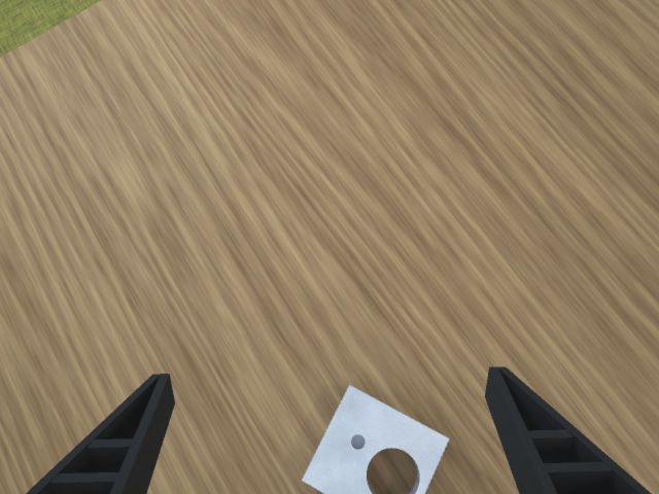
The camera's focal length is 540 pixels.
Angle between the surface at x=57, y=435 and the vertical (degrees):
90°
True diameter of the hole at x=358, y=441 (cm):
0.9 centimeters
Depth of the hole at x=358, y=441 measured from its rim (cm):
0.9 centimeters
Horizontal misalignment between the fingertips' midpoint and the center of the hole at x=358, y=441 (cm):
2.5 centimeters
